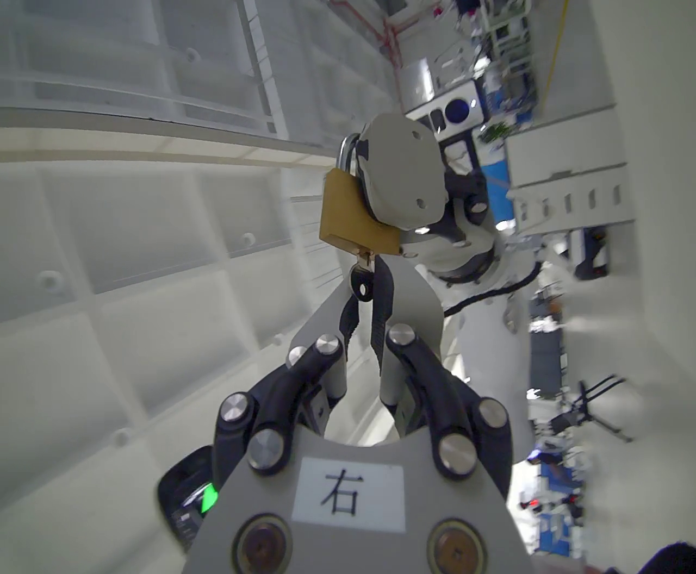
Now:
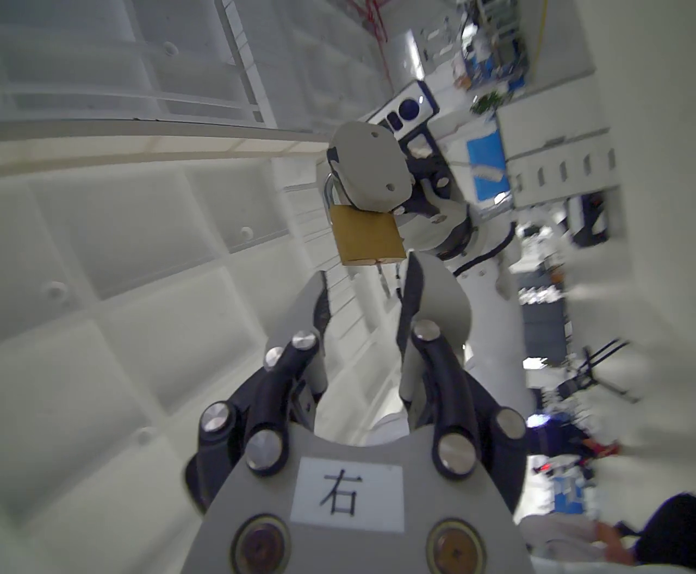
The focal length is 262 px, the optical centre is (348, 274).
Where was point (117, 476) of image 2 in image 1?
[91, 478]
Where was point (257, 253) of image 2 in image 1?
[257, 260]
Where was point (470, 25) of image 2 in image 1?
[483, 57]
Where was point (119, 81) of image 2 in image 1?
[139, 80]
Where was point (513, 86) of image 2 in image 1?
[520, 119]
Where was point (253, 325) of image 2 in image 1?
[246, 332]
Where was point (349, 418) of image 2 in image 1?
[336, 436]
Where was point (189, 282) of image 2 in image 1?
[186, 284]
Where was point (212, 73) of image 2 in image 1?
[230, 82]
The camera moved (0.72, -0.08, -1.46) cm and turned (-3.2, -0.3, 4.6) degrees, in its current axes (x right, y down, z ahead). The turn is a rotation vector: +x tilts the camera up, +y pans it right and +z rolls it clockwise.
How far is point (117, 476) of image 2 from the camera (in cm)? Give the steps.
In image 1: (91, 478)
Lens distortion: too large to triangulate
Depth by eye ≈ 179.3 cm
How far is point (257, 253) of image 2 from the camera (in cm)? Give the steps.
In image 1: (257, 260)
Lens distortion: small
Corrected for the turn = (257, 260) rotated by (3.2, 0.3, -4.6) degrees = (257, 253)
Parallax in x = 257 - 257 = 0 px, too small to triangulate
Depth by eye ≈ 316.6 cm
